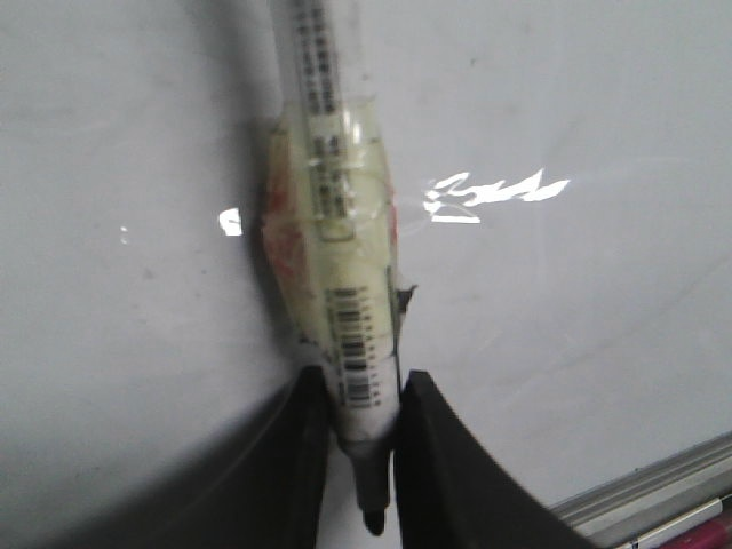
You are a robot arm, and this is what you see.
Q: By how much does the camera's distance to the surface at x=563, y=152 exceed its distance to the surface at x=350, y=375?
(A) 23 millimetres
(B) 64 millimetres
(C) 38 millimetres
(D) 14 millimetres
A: C
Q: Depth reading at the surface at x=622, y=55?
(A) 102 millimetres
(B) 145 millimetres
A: B
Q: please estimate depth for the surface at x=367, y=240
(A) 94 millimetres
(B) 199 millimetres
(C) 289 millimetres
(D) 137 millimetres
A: A
